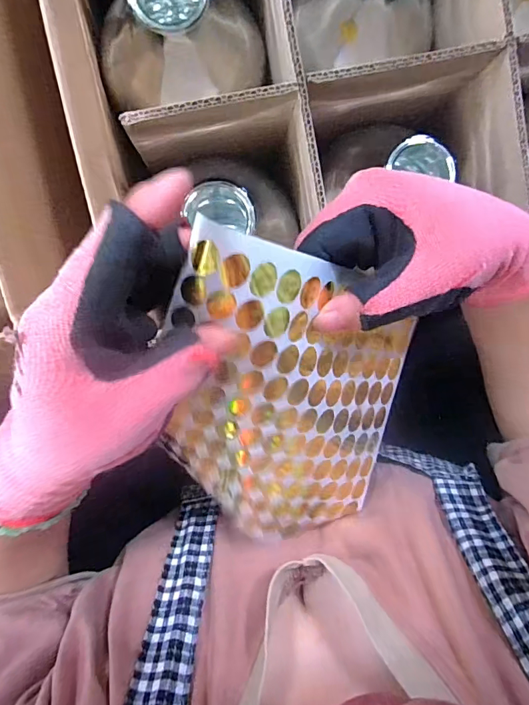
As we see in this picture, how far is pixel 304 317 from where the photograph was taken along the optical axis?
193 mm

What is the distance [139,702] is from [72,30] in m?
0.391

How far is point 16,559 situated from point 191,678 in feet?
0.448

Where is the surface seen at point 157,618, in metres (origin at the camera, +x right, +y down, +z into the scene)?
(-0.059, 0.148, 0.236)

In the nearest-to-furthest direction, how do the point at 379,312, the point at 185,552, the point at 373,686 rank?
the point at 379,312, the point at 373,686, the point at 185,552

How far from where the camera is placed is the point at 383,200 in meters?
0.178

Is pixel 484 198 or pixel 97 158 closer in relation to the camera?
pixel 484 198

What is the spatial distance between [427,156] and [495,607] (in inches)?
10.44

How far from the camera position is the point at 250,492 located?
0.238 m

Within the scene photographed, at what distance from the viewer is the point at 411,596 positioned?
224 millimetres

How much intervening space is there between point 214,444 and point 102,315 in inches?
4.07

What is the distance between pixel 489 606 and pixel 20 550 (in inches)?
10.78

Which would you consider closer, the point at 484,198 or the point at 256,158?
the point at 484,198

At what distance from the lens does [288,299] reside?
183 millimetres

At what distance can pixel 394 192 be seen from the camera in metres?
0.179

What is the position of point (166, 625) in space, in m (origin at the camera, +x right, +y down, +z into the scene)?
(-0.053, 0.149, 0.232)

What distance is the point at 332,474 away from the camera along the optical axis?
0.816 feet

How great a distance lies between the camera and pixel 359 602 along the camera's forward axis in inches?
8.67

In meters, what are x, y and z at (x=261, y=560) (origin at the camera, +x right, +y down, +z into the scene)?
(-0.002, 0.133, 0.272)

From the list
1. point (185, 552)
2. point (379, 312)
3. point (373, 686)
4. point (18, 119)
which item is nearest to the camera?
point (379, 312)

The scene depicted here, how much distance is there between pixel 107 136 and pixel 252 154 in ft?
0.374

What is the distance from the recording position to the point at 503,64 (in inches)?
11.45
